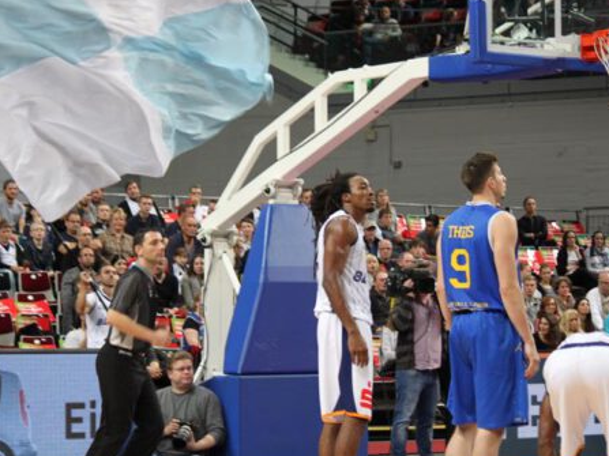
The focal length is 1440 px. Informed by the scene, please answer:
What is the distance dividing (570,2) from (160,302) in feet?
20.3

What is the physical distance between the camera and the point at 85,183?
9.29 meters

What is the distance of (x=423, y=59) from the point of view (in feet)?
43.6

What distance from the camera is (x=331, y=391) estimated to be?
29.2 ft

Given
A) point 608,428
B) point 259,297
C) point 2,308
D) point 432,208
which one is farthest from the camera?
point 432,208

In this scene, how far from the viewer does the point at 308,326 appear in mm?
12971

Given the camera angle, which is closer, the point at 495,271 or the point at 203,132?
the point at 495,271

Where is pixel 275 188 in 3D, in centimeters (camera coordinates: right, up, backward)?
(-26, 36, -1313)

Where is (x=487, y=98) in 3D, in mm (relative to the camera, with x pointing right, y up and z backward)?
(3631, 2574, -28661)

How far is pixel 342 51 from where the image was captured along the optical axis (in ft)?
94.0

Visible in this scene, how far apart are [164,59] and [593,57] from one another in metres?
5.61

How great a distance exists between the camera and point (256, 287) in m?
12.8

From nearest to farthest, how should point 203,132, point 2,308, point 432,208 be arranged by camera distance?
point 203,132 < point 2,308 < point 432,208

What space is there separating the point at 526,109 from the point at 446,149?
71.9 inches

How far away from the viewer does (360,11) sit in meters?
29.3

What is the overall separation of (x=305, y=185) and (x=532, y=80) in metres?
5.09

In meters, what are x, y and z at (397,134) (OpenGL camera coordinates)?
(1.90, 1.92, -29.51)

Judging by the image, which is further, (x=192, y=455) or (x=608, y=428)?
(x=192, y=455)

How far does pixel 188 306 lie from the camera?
687 inches

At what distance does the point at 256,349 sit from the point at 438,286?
4.12 meters

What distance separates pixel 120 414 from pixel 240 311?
12.7 feet

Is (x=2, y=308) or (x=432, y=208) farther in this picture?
(x=432, y=208)

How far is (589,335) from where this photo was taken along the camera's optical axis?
868 centimetres
